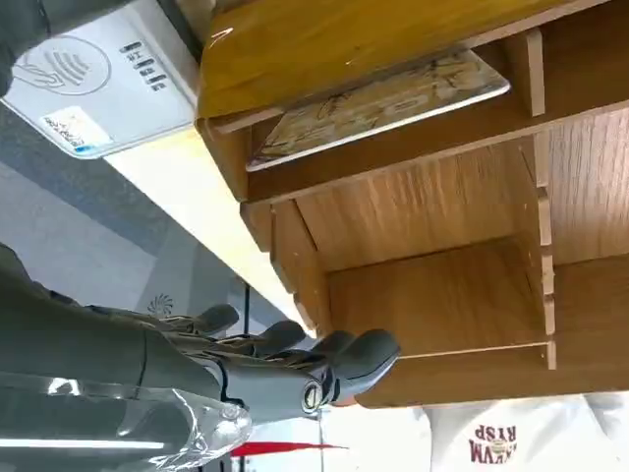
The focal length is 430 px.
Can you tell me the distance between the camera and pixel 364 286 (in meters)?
0.237

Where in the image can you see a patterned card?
(377,103)

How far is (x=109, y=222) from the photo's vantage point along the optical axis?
6.162ft

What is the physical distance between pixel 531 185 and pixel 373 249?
0.300 ft

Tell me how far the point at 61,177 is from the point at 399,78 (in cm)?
176.4

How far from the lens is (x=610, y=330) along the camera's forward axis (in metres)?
0.211

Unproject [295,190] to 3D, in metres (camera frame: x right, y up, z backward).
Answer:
(-0.007, 0.017, -0.157)

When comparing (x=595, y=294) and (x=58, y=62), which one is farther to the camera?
(x=595, y=294)

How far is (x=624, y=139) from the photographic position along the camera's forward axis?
7.35 inches

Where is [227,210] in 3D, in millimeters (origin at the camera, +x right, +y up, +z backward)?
(-67, 19, -320)

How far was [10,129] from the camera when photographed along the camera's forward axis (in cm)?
131.5

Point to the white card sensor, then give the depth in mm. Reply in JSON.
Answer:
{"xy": [103, 89], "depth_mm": 174}

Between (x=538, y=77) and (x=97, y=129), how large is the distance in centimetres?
17.8

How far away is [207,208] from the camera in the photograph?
0.316m

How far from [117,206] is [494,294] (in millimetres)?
1821

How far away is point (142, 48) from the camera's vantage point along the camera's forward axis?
0.159 m

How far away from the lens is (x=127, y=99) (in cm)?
18.0

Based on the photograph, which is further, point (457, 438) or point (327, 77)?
point (457, 438)

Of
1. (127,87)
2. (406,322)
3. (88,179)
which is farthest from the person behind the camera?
(88,179)

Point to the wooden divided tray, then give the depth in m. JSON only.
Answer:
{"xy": [446, 295], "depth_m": 0.220}
